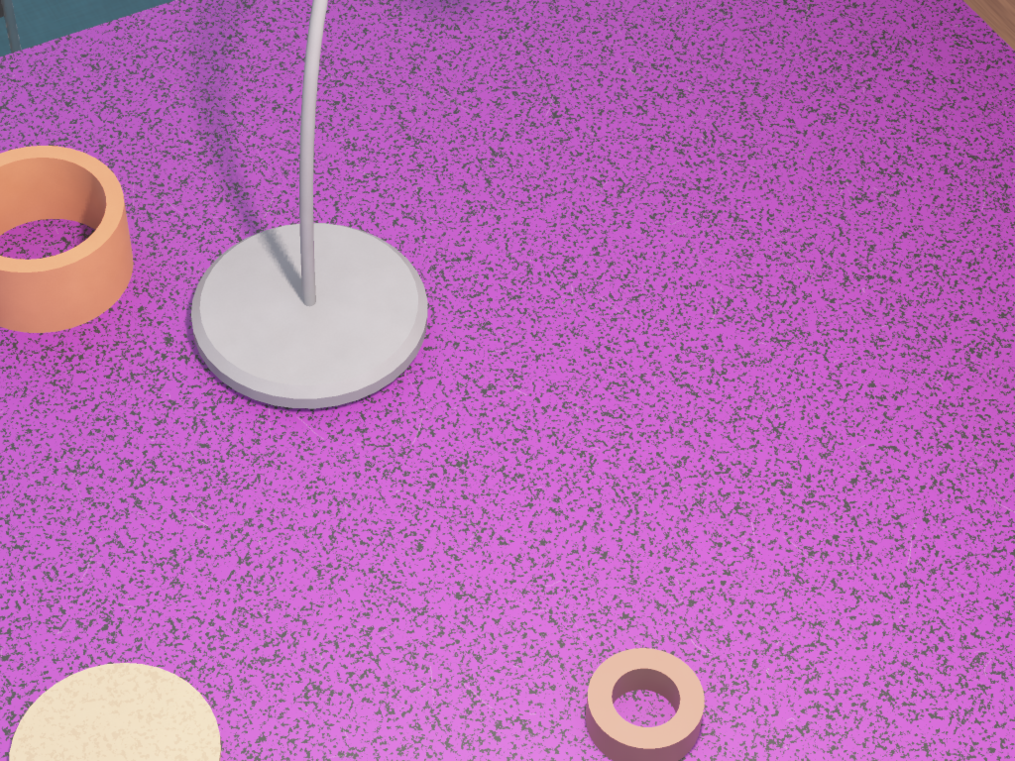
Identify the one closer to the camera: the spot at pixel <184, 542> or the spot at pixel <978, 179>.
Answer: spot at pixel <184, 542>
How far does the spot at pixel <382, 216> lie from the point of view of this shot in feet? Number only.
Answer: 4.1
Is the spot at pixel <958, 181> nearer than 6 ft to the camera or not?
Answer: Yep
